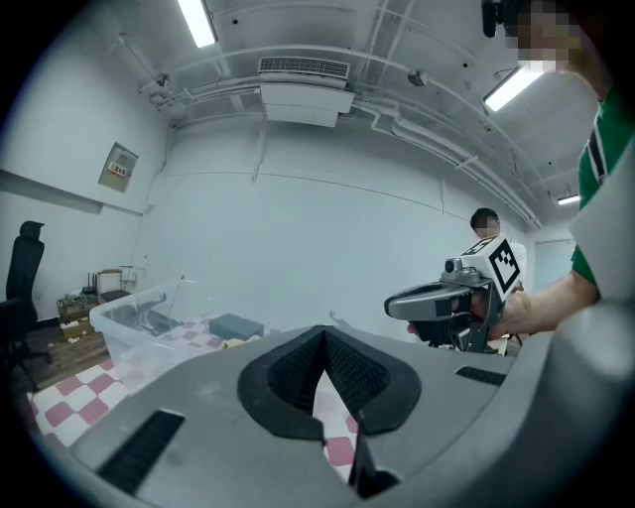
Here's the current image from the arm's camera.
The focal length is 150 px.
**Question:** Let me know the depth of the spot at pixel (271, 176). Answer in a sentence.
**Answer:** The distance from the camera to the spot at pixel (271, 176) is 163.5 centimeters.

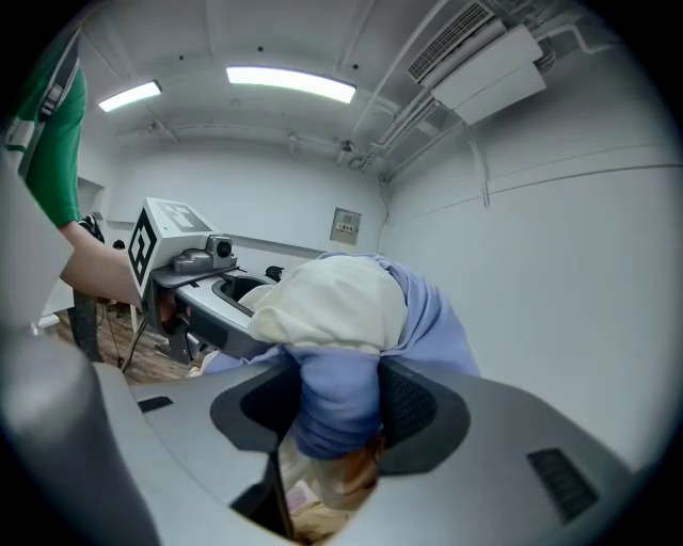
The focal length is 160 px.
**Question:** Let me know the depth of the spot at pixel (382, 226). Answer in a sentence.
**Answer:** The distance from the camera to the spot at pixel (382, 226) is 271.6 centimeters.

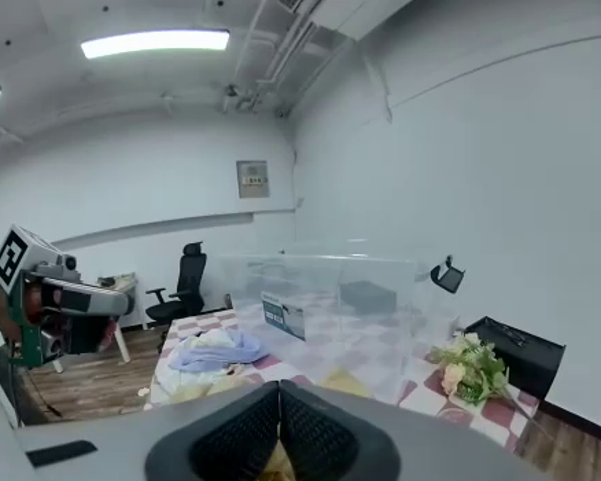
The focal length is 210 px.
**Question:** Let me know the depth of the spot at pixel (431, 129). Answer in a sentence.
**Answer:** The distance from the camera to the spot at pixel (431, 129) is 140.5 centimeters.

